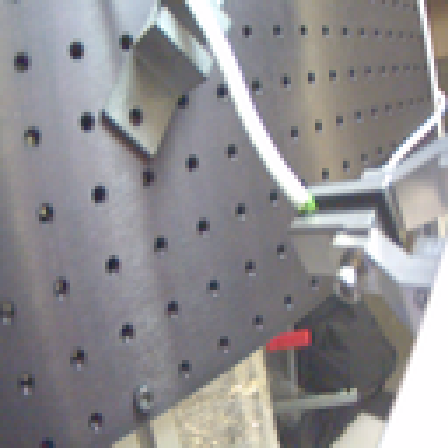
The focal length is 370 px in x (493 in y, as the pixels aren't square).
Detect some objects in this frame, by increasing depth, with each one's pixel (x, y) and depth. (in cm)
metal bracket: [169, 61], 15.9 cm
metal bracket: [351, 397], 101.0 cm
black bag: [348, 348], 102.2 cm

